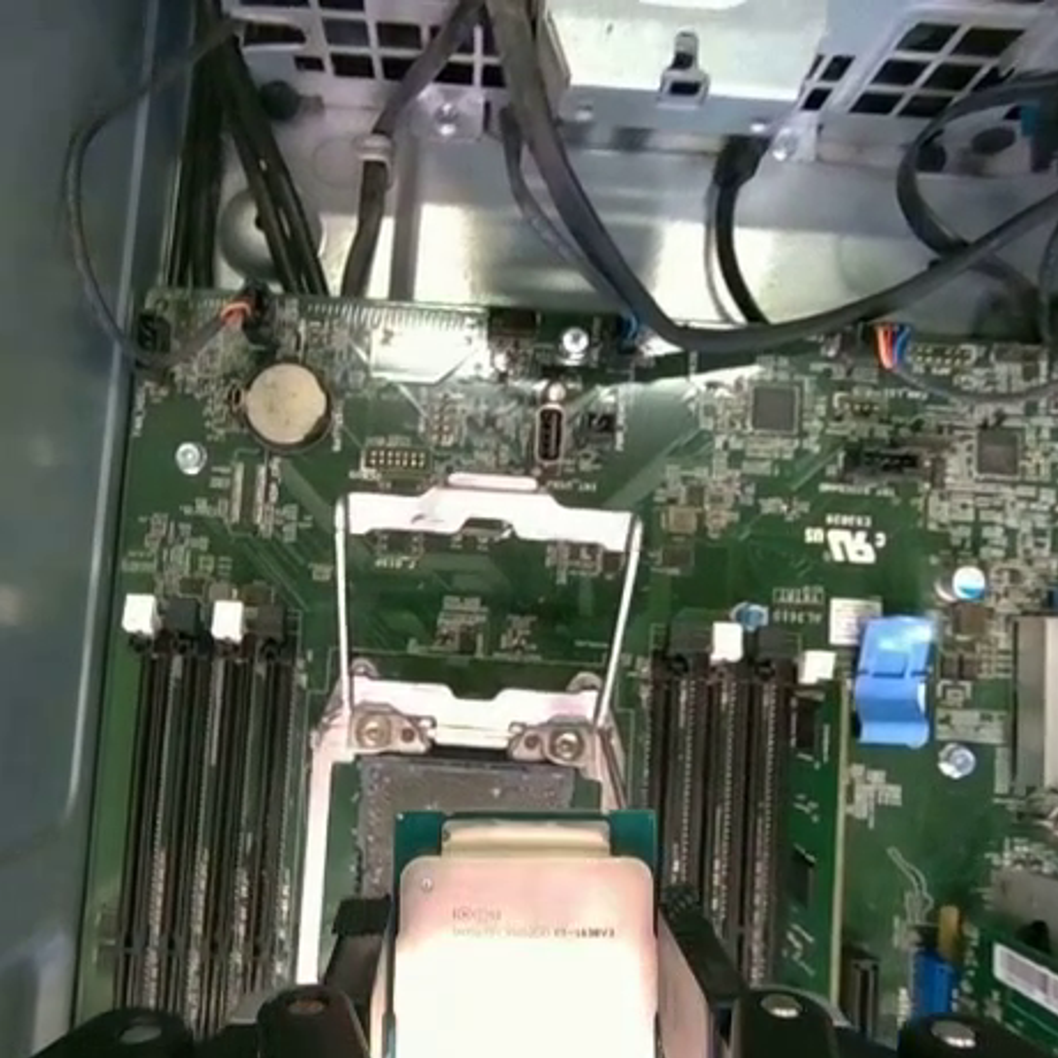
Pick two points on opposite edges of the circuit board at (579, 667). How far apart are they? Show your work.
Actual size ≈ 22.4 cm
Edge pixels: (110, 663), (1016, 672)
Apparent size = √((1016 − 110)² + (672 − 663)²) = 906 px
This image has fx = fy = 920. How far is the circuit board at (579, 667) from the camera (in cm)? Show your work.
Depth = focal length × actual size / apparent size = 920 × 22.4 / 906 = 22.7 cm
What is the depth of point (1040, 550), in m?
0.229
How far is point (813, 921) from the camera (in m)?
0.198
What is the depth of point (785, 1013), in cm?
10.4
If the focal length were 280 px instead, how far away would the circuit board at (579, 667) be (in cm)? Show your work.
Depth = focal length × actual size / apparent size = 280 × 22.4 / 906 = 6.9 cm
